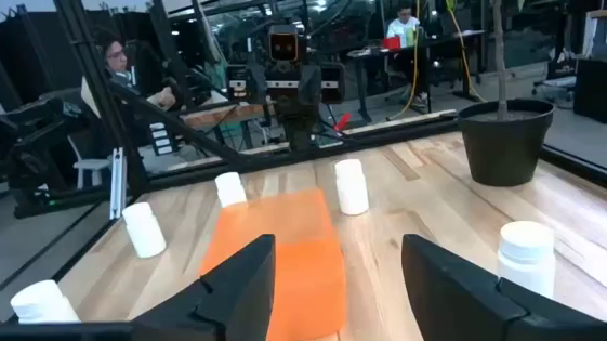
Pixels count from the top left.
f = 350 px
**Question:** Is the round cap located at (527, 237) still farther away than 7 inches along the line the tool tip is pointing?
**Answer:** No.

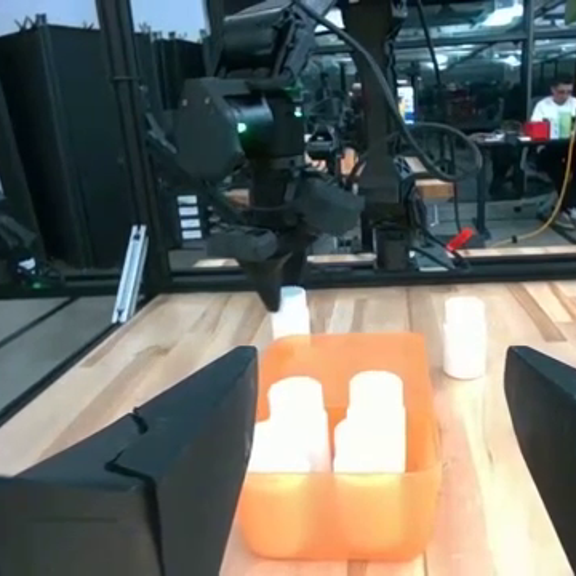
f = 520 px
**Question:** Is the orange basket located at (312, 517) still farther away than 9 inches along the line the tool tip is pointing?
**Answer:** No.

